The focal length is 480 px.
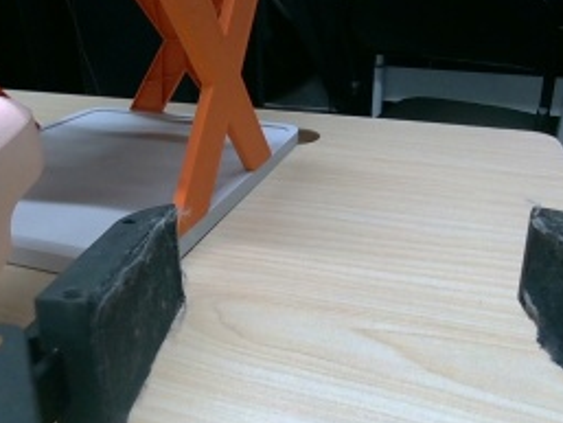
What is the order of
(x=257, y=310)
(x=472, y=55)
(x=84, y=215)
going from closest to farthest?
(x=257, y=310) < (x=84, y=215) < (x=472, y=55)

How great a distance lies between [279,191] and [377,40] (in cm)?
82.8

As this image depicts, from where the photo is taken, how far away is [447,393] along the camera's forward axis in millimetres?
183

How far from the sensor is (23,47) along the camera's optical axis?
1603 mm

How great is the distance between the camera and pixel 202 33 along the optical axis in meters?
0.256

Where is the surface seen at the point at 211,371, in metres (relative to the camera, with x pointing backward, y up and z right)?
(-0.198, -0.065, -0.028)

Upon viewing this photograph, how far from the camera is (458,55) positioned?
0.990 m

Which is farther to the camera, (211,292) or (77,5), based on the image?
(77,5)

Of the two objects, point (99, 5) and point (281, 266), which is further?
point (99, 5)

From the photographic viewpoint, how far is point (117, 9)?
5.609ft

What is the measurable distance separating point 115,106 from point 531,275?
1.805ft

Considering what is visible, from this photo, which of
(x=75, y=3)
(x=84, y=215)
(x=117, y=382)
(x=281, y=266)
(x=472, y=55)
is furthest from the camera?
(x=75, y=3)

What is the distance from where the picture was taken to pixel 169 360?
0.204m

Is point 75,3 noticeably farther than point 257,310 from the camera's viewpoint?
Yes

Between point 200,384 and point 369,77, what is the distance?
2080 mm

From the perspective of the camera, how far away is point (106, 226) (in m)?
0.282

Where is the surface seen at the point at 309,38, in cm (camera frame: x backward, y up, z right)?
(-219.5, 80.6, 13.5)

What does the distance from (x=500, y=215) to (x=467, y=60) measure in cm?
79.2

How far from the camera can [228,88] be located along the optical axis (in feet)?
0.963

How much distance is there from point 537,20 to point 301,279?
856mm

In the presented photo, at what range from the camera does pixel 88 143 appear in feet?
1.392

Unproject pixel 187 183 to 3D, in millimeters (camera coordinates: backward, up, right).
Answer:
(-268, 16, -52)

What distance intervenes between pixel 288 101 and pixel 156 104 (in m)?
1.890
